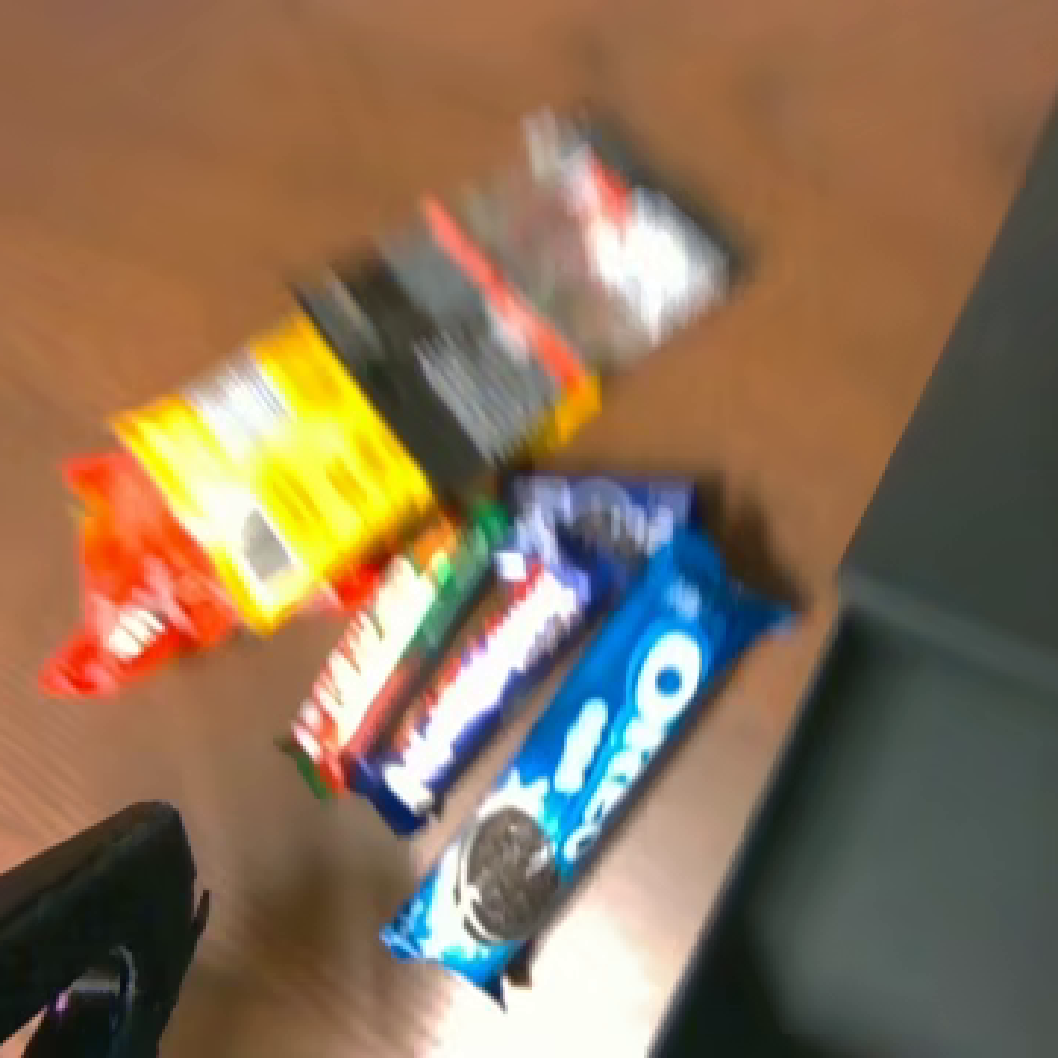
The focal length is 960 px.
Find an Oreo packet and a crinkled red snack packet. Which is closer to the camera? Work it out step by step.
Oreo packet: pixel (686, 621), depth: about 33.3 cm
Crinkled red snack packet: pixel (157, 603), depth: about 38.9 cm
Depths: 33.3 < 38.9
Answer: Oreo packet
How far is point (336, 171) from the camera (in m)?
0.462
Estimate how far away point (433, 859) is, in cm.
38.1
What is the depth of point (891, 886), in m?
0.337
